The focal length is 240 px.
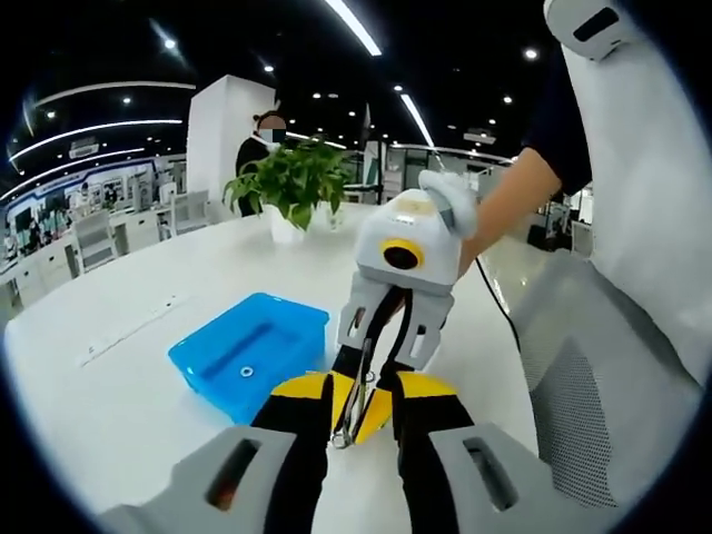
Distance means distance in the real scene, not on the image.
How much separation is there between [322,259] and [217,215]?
2841mm

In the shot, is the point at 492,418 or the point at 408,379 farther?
the point at 492,418

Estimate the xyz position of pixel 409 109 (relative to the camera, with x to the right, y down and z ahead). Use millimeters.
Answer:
(1004, -3213, 3930)

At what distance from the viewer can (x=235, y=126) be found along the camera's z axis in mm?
2479

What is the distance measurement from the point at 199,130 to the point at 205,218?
5.171 ft

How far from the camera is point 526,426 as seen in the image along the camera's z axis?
160mm

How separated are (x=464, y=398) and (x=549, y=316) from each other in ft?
0.732

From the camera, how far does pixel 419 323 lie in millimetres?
169

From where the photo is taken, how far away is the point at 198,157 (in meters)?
2.543

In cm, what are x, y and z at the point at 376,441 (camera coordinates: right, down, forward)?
(1.5, 15.8, 17.1)

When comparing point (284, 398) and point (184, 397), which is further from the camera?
point (184, 397)

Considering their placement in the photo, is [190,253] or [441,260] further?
[190,253]

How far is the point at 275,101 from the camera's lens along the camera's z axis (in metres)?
3.042

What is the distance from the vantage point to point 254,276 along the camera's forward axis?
0.486 meters

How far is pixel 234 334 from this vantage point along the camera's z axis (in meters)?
0.269

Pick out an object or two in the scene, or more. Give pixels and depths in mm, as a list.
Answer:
- tweezers (354, 394): 151 mm
- potted plant (295, 184): 593 mm

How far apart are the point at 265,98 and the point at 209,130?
3.478ft

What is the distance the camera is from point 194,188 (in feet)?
8.959
